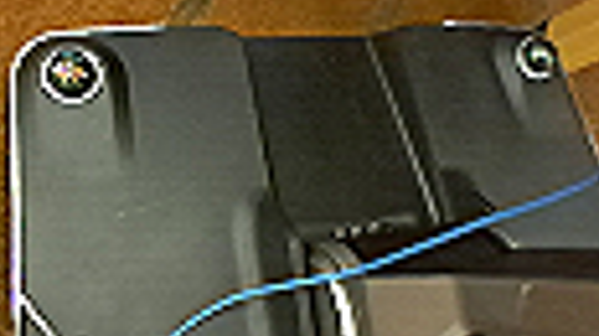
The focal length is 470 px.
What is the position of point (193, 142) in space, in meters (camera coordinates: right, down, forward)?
(-0.100, -0.024, 0.432)

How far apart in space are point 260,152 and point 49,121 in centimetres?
19.4

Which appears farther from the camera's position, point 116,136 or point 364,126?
point 364,126

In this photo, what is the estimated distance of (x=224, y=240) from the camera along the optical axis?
1.353 ft

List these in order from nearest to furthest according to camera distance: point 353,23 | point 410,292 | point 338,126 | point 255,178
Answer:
point 410,292, point 255,178, point 338,126, point 353,23

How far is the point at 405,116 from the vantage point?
1.817 ft

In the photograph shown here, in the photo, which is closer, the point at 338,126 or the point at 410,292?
the point at 410,292

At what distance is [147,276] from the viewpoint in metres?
0.386

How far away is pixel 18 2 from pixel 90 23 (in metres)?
0.112

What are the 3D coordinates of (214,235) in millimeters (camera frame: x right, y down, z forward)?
(-76, 60, 411)

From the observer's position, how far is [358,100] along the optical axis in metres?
0.550

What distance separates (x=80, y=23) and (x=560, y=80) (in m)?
0.687

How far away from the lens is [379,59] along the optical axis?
577 mm

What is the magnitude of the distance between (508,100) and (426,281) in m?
0.355

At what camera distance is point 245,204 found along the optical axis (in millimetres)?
428

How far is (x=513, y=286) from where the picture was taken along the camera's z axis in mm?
254

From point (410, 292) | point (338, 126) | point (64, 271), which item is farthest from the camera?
point (338, 126)

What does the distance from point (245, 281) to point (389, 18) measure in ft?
2.285

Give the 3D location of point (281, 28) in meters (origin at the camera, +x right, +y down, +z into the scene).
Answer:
(-0.034, -0.250, 0.837)

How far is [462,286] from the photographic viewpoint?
289 mm

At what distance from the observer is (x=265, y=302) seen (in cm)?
39.2

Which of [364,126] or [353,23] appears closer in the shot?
[364,126]

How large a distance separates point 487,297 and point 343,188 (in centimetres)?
24.5
